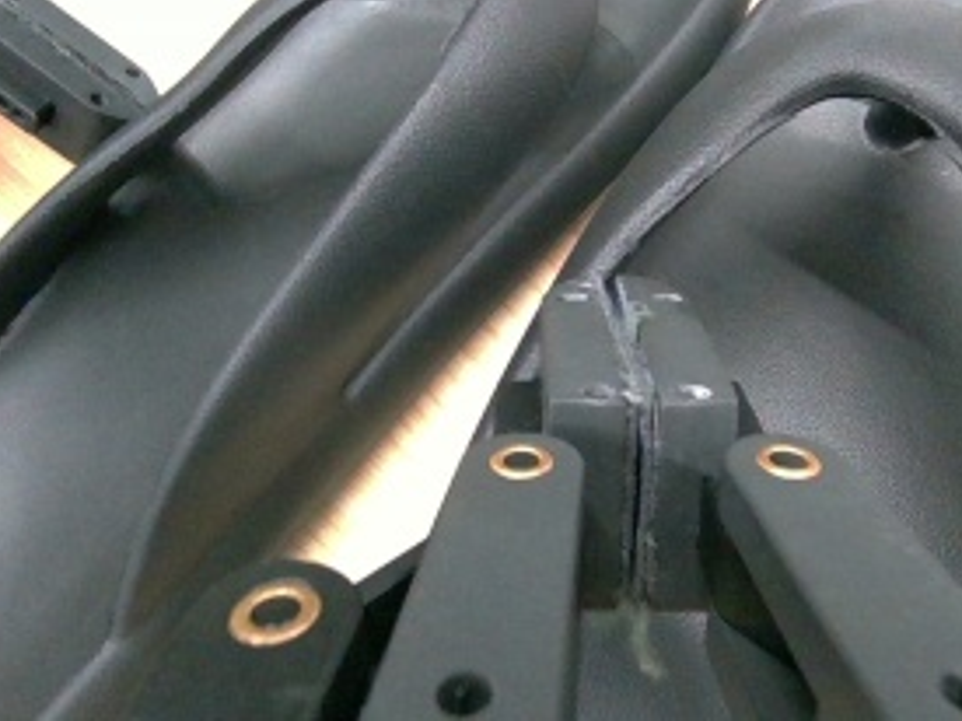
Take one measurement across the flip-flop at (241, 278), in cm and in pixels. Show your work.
True size ≈ 9.5 cm
Edges: (105, 149), (389, 419)
Apparent size = √((389 − 105)² + (419 − 149)²) = 392 px
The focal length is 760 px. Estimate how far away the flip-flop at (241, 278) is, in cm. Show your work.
Distance = focal length × true size / apparent size = 760 × 9.5 / 392 = 18.4 cm
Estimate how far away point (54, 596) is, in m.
0.16
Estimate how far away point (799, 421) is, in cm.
13.6
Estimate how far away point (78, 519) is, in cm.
17.0
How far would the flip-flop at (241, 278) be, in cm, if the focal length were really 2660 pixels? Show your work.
Distance = focal length × true size / apparent size = 2660 × 9.5 / 392 = 64.5 cm
